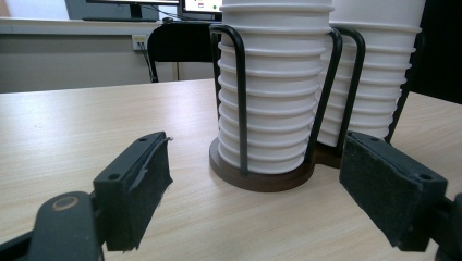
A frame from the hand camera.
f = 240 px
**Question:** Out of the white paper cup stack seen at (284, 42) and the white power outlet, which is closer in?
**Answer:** the white paper cup stack

